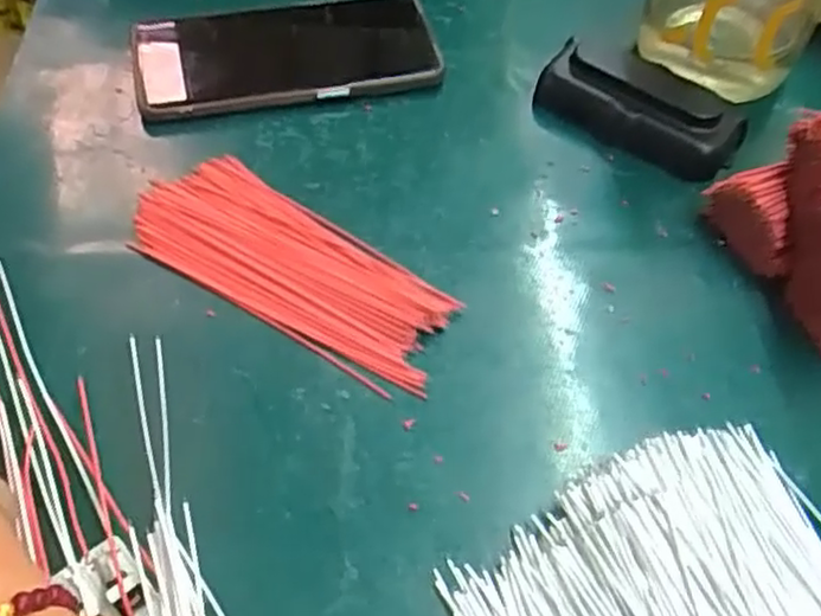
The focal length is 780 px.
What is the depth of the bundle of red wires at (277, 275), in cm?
35.4
